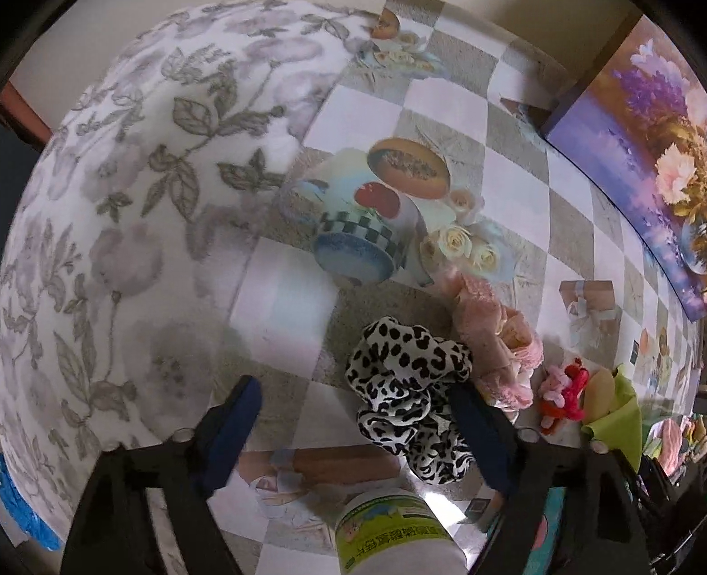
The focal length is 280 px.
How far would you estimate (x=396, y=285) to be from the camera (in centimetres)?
14.5

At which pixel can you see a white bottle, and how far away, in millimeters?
[395,532], 84 millimeters

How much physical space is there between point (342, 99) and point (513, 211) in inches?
5.44

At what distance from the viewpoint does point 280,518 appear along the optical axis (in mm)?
118

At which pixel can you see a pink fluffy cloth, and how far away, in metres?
[503, 347], 0.094 metres

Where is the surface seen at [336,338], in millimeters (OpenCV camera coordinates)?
(-8, 26, 137)

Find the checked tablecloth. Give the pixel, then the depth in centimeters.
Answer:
[282,307], 13.6 centimeters

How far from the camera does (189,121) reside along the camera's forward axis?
141mm

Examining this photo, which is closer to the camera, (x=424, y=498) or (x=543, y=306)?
(x=424, y=498)

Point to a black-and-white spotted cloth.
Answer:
[408,384]

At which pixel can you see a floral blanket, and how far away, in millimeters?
(129,221), 128 millimeters

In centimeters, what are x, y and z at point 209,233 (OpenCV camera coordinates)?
(-7.8, -3.0, 13.5)

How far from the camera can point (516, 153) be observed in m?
0.173

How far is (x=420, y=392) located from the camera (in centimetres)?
10.5

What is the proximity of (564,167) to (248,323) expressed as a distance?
0.284 m

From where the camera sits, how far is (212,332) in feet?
0.423

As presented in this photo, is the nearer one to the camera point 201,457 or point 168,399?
point 201,457

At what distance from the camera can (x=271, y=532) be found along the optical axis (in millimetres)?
115

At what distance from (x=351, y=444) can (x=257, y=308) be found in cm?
8.7

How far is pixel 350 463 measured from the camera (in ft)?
0.424

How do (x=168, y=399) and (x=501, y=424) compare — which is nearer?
(x=501, y=424)

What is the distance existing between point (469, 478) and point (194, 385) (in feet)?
0.581
